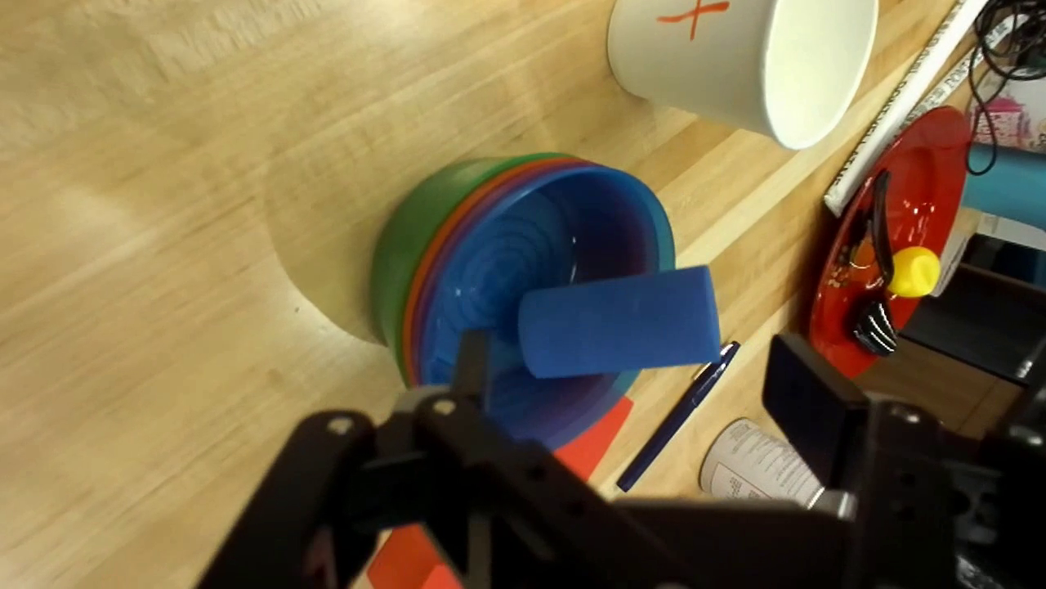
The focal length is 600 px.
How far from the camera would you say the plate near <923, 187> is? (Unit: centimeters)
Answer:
Estimated at 56.5 cm.
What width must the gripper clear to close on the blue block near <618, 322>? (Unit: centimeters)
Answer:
Close to 3.5 cm.
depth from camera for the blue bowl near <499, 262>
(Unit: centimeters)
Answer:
Approximately 25.0 cm.
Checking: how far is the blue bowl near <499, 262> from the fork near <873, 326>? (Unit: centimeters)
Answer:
About 48.0 cm apart.
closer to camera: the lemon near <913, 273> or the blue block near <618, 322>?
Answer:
The blue block, I think.
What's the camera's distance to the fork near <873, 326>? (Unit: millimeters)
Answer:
It's roughly 578 mm from the lens.
